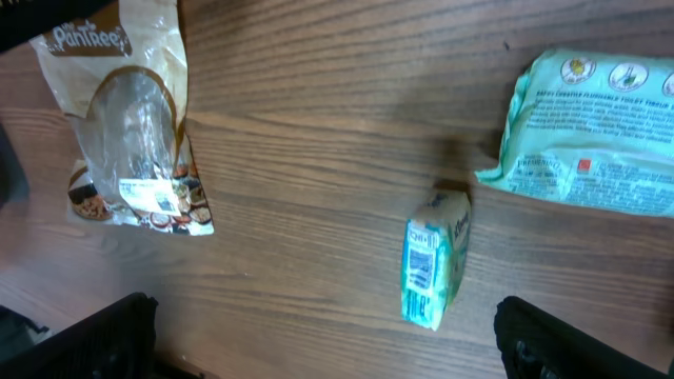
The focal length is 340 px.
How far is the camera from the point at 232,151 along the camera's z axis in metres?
0.288

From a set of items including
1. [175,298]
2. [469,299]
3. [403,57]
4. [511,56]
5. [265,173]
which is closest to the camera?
[511,56]

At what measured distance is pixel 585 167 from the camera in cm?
16.3

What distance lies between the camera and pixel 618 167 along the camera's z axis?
15.8 centimetres

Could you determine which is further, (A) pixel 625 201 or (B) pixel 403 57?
(B) pixel 403 57

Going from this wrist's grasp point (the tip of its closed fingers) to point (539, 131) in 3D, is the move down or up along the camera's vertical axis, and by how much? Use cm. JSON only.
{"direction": "up", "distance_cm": 6.2}

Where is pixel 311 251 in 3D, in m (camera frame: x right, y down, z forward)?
(-0.020, 0.054, 0.293)

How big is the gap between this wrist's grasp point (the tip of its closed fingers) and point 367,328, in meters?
0.227

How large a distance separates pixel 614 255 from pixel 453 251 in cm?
9.7

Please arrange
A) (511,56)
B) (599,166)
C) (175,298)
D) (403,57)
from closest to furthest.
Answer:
(599,166) < (511,56) < (403,57) < (175,298)

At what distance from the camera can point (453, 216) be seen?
189mm

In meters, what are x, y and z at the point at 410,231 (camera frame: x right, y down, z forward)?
(0.042, 0.024, 0.188)

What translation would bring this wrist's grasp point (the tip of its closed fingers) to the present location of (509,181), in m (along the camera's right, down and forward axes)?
(0.092, -0.038, 0.084)

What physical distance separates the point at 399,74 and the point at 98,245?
0.453 meters

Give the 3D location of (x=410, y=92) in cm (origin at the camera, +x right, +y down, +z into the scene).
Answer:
(4.7, -5.9, 21.0)

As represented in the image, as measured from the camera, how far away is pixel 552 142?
164mm

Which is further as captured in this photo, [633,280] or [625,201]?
[633,280]

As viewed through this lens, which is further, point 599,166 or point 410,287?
point 410,287

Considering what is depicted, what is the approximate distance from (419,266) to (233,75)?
19.2cm

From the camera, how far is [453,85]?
198mm

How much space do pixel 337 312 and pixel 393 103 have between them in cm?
19.2

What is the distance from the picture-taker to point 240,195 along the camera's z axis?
0.304 meters

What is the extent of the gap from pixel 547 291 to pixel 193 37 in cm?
31.1

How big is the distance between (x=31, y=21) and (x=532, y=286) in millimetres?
289

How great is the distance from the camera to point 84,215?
1.069 ft

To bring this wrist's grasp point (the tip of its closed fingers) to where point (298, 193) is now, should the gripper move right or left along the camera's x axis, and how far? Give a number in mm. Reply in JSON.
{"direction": "left", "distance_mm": 29}

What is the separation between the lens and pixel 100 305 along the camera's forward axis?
1.705ft
